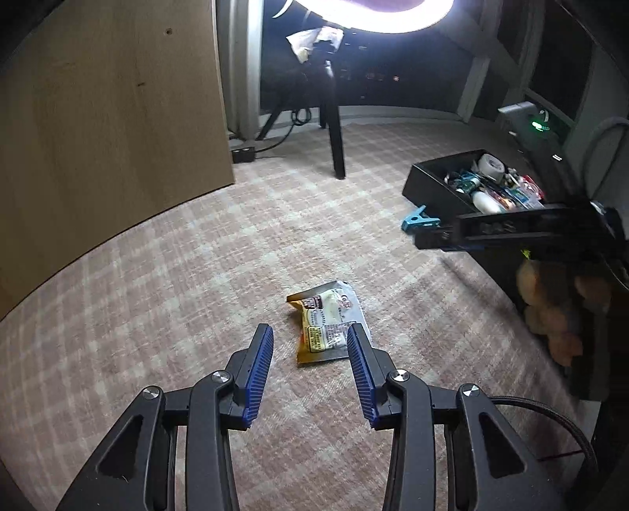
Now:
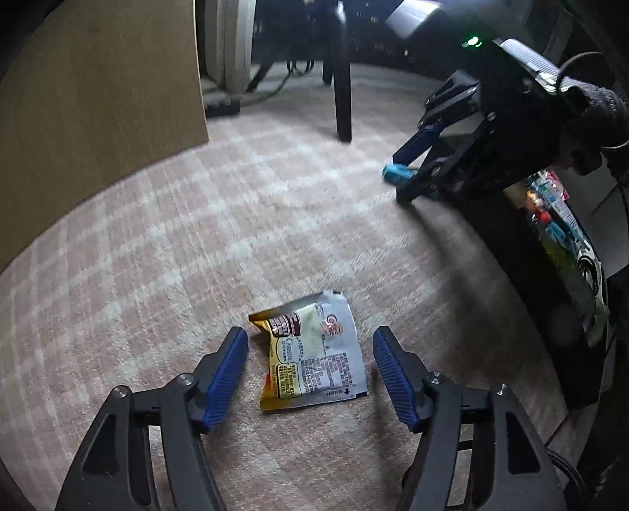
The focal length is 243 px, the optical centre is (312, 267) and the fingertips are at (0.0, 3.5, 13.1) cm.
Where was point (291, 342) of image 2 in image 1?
[317, 313]
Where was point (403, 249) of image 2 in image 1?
[388, 253]
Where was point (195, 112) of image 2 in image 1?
[224, 160]
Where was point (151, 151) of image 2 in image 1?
[191, 189]
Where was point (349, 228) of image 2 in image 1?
[347, 241]
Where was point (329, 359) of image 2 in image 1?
[345, 325]
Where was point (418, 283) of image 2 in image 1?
[402, 276]
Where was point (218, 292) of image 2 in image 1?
[256, 287]
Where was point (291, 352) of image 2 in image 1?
[316, 319]
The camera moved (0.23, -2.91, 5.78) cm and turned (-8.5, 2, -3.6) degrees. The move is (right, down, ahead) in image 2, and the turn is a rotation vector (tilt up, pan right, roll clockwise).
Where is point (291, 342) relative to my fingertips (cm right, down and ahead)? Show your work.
In image 1: (317, 313)
Lens distortion: small
Without the rotation = (317, 313) rotated by (8.5, -2, 3.6) degrees = (307, 276)
Parallax in y = 276 − 342 = -66 px
Pixels from centre = 276 − 267 = 9 px
Depth = (focal length × move down − pixels from centre × move ahead) / parallax = (243 × (-2.91) − 9 × 5.78) / (-66) = (-707.13 − 52.02) / (-66) = -759.15 / (-66) = 11.5 cm
Right of the camera ≈ -1.0 cm
Down from the camera ≈ 3.7 cm
From the fingertips = (right, down, depth) − fingertips = (-1.0, 3.7, 11.5) − (0.0, 3.5, 13.1) = (-1.0, 0.2, -1.6) cm
Would closing now pinch that exact spot? yes
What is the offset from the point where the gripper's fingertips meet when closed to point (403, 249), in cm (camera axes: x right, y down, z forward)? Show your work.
In image 1: (388, 253)
Lens distortion: small
Without the rotation = (388, 253) rotated by (8.5, -2, 3.6) degrees = (382, 221)
Parallax in y = 221 − 249 = -28 px
Pixels from centre = 221 − 267 = -46 px
Depth = (focal length × move down − pixels from centre × move ahead) / parallax = (243 × (-2.91) − (-46) × 5.78) / (-28) = (-707.13 − (-265.88)) / (-28) = -441.25 / (-28) = 15.8 cm
Right of the camera ≈ 6.3 cm
Down from the camera ≈ -1.3 cm
From the fingertips = (right, down, depth) − fingertips = (6.3, -1.3, 15.8) − (0.0, 3.5, 13.1) = (6.3, -4.8, 2.7) cm
Would closing now pinch that exact spot? no
